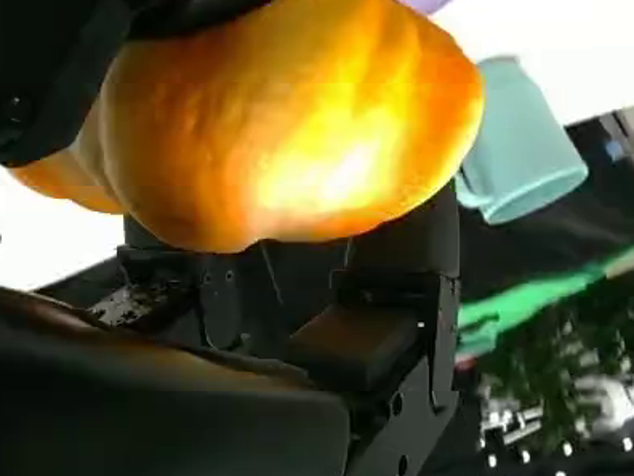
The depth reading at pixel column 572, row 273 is 99 cm.
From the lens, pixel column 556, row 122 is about 42 cm away.
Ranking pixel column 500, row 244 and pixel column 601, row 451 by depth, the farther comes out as pixel column 601, row 451.
